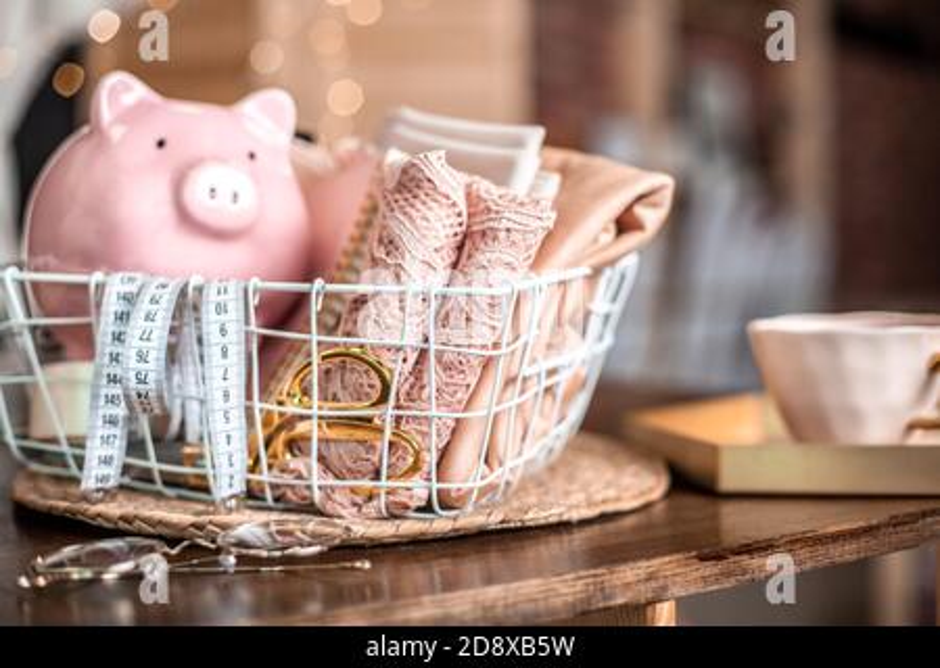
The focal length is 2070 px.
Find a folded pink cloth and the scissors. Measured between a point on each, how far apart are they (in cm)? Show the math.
Folded pink cloth: at (389, 318), depth ≈ 97.8 cm
Scissors: at (331, 428), depth ≈ 98.8 cm
Difference across the image ≈ 6.0 cm
Depth difference = 98.8 - 97.8 = 1.0 cm
Distance = √(difference across the image² + depth difference²) = √(6.0² + 1.0²) = 6.1 cm
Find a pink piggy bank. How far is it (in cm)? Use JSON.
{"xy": [172, 199], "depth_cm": 106.3}
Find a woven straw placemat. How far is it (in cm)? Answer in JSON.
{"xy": [527, 504], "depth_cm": 103.5}
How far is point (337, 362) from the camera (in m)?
0.98
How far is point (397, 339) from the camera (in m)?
0.98
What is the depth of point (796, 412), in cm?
112.9
